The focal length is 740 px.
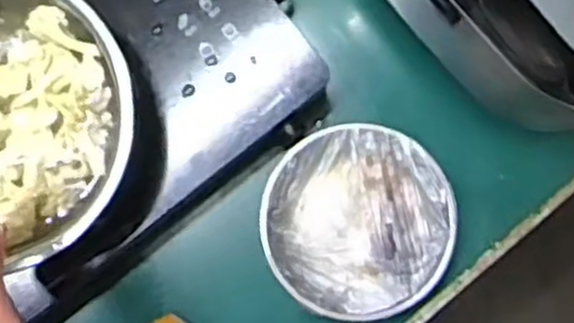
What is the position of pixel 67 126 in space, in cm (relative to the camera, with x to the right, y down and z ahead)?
(-17.4, -2.8, 59.2)

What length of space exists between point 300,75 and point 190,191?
144 mm

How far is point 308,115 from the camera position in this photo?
28.75 inches

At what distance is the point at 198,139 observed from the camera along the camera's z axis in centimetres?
66.0

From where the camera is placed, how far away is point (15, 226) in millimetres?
588

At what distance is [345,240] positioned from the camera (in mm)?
681

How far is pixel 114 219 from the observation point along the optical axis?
2.169ft

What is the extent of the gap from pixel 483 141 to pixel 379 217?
127 millimetres

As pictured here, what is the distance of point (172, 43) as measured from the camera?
642 mm

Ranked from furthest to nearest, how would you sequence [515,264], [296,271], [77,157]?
1. [515,264]
2. [296,271]
3. [77,157]

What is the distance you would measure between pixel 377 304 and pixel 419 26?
0.253m

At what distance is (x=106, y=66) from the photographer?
0.588 m

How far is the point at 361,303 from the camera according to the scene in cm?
66.2

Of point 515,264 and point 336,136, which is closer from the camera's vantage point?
point 336,136

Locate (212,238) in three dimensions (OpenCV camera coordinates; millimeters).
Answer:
(-71, 73, 703)

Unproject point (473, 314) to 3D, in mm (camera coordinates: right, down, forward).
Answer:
(394, 323, 1548)

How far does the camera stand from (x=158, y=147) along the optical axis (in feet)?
2.185

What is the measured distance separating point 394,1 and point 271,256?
0.255 m

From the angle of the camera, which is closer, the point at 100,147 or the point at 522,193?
the point at 100,147

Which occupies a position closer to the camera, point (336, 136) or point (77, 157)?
point (77, 157)

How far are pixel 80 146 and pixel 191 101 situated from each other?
10.5 centimetres

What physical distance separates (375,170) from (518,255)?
0.889 m

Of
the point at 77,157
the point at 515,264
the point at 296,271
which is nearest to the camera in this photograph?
the point at 77,157
